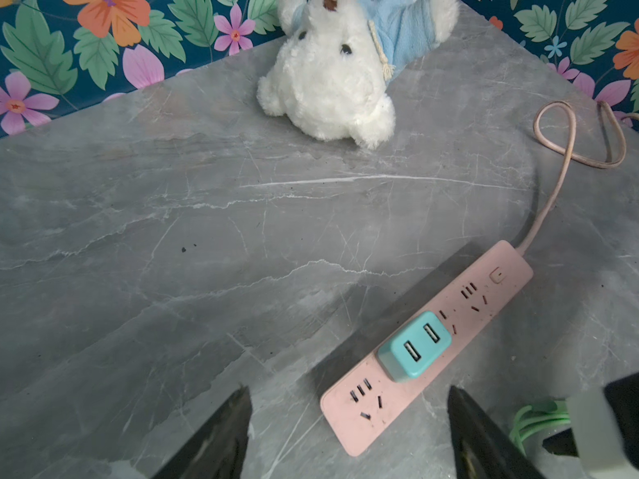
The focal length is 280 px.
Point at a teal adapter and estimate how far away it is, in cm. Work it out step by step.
Position in the image: (414, 344)
Opposite edges: (387, 373), (441, 323)
Apparent span = sqrt((441 - 387)^2 + (373 - 323)^2) = 74 px
True span: about 4.9 cm
Distance = focal length * true span / apparent span = 280 * 4.9 / 74 = 18.5 cm
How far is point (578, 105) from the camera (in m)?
0.456
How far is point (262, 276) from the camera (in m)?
0.251
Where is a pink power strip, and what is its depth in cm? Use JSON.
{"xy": [505, 289], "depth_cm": 25.5}
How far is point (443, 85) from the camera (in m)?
0.416
